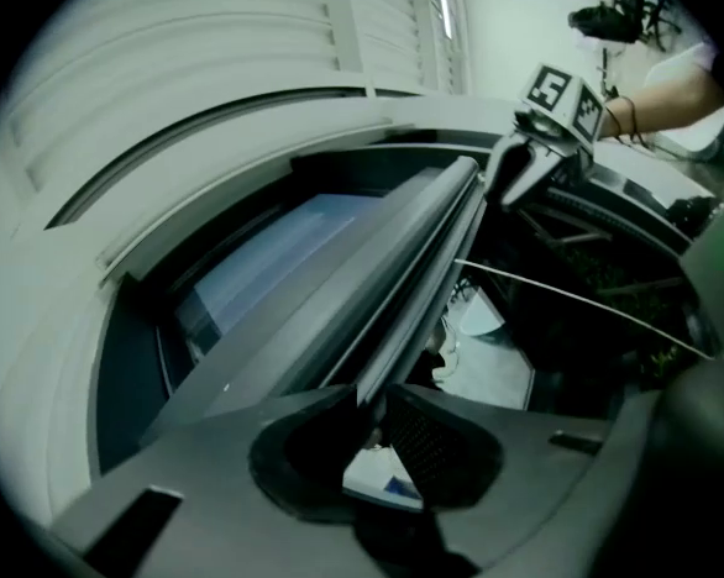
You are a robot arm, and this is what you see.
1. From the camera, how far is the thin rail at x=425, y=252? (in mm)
177 millimetres.
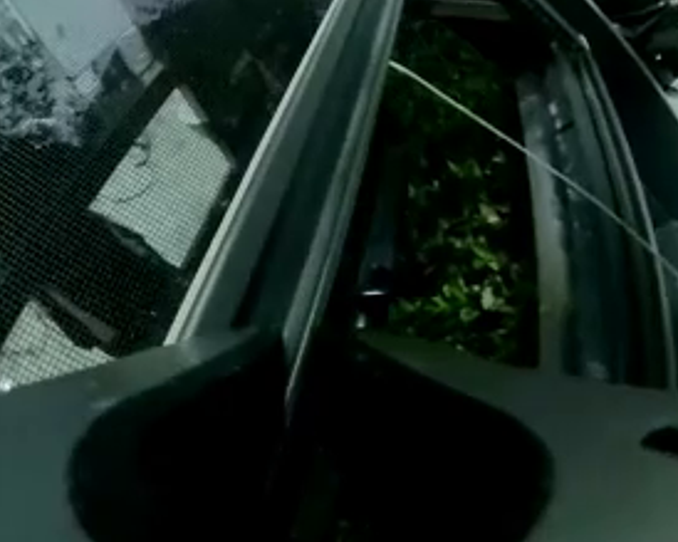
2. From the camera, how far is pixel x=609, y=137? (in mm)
337 millimetres.
